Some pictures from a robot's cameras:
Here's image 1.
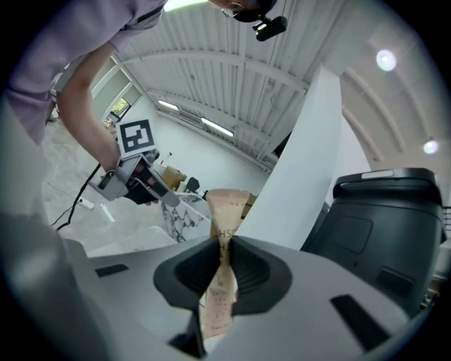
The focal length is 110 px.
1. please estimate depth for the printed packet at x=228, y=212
The printed packet at x=228, y=212 sits about 0.11 m away.
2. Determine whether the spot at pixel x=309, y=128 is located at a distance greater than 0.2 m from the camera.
yes
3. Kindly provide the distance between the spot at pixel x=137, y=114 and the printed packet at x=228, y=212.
I get 5.52 m.
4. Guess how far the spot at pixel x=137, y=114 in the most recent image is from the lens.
It's roughly 3.17 m from the lens.
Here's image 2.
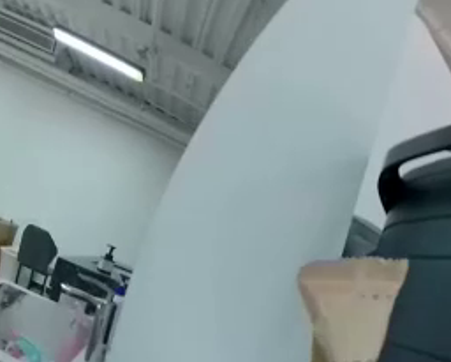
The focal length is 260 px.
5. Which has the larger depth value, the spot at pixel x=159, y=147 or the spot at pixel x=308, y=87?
The spot at pixel x=159, y=147.
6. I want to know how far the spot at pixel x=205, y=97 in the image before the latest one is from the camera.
The camera is 2.51 m from the spot at pixel x=205, y=97 in the image before the latest one.
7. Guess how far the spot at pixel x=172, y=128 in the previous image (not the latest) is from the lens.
4.14 m from the camera.
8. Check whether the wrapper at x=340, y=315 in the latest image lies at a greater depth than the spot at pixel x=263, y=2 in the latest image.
no
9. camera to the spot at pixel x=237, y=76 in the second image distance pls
I'd say 0.38 m.
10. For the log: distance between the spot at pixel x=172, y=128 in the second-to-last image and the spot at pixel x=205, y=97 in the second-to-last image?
Best guess: 2.43 m.
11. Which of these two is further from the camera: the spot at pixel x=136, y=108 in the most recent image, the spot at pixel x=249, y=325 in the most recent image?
The spot at pixel x=136, y=108 in the most recent image is deeper.
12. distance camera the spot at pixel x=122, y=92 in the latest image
The spot at pixel x=122, y=92 in the latest image sits about 4.12 m away.
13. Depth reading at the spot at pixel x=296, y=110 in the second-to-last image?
Around 1.40 m.
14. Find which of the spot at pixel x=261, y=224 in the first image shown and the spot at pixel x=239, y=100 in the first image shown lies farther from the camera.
The spot at pixel x=239, y=100 in the first image shown is farther.
